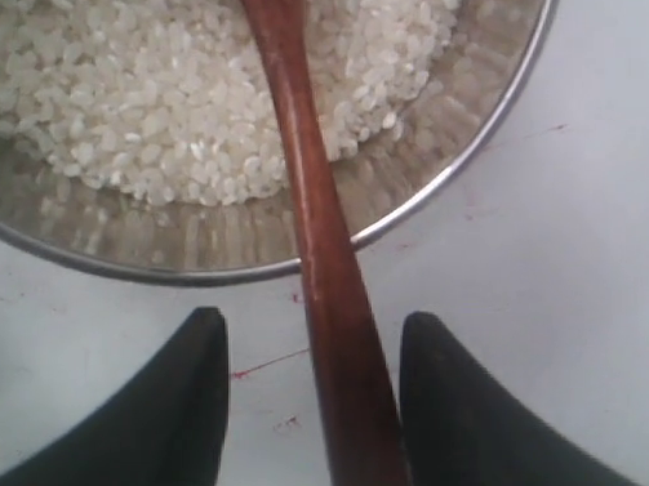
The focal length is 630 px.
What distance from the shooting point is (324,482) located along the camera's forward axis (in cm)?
22.2

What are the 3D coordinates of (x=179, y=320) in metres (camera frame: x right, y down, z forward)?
(-0.044, 0.024, 0.195)

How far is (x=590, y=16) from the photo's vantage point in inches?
8.01

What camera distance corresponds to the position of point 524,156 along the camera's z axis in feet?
0.688

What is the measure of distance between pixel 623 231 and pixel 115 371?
17.6 cm

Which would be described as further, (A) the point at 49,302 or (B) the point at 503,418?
(A) the point at 49,302

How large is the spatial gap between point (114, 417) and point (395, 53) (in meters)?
0.105

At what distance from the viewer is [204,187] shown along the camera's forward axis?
5.89 inches

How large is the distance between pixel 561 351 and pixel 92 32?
0.606 feet

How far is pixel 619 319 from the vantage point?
23.4 centimetres

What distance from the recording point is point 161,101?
0.479 ft

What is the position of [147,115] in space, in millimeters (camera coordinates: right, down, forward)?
(-41, -30, 145)

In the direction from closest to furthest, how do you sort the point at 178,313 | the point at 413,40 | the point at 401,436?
1. the point at 401,436
2. the point at 413,40
3. the point at 178,313

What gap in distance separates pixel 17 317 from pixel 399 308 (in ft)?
0.383

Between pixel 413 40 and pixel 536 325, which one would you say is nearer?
pixel 413 40

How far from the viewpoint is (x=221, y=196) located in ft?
0.493

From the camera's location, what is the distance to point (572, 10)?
0.202 m
